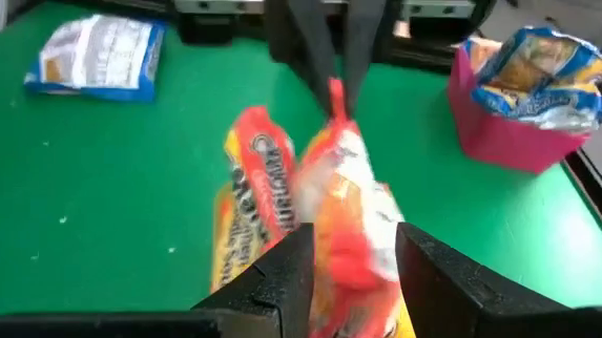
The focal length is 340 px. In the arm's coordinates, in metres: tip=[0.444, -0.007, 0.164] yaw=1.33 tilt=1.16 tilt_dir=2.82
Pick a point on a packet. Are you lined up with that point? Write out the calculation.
Packet: at (344, 180)
Going straight down, the gripper lands at: (364, 240)
Error right in the picture ~ -0.008 m
Error up in the picture ~ 0.019 m
Picture right, in the arm's axes = (cos(yaw), sin(yaw)) = (cos(1.33), sin(1.33)) = (0.238, 0.971)
Picture up, in the arm's axes = (-sin(yaw), cos(yaw)) = (-0.971, 0.238)
Move = error right * picture right + error up * picture up = -0.008 * (0.238, 0.971) + 0.019 * (-0.971, 0.238) = (-0.020, -0.003) m
Goal = tip + move = (0.444, -0.007) + (-0.020, -0.003) = (0.424, -0.010) m
Distance to move = sqrt((-0.020)**2 + (-0.003)**2) = 0.02022 m
Lined up (within 0.02 m)? 0.02022 >= 0.02, so no
